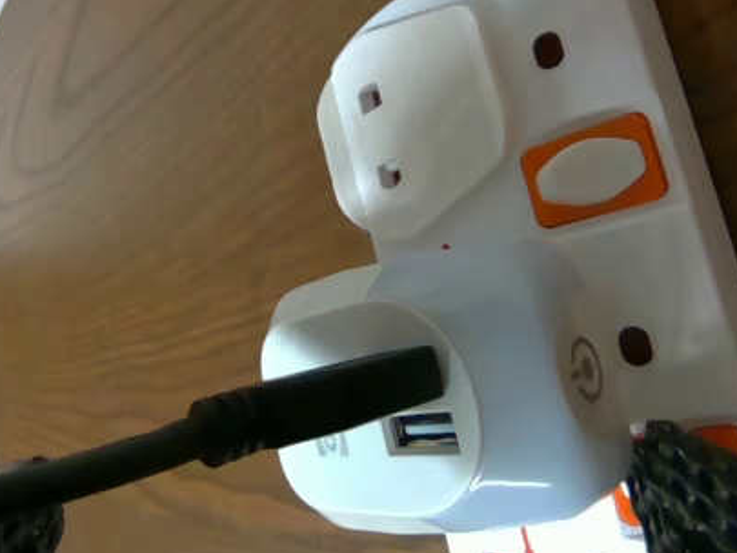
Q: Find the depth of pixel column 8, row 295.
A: Around 0.457 m.
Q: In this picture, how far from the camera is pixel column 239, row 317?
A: The depth is 0.229 m.
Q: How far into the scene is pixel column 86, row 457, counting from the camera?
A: 0.064 m from the camera.
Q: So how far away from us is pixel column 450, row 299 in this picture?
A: About 0.090 m from the camera.
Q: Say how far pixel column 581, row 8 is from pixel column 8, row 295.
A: Around 0.486 m.
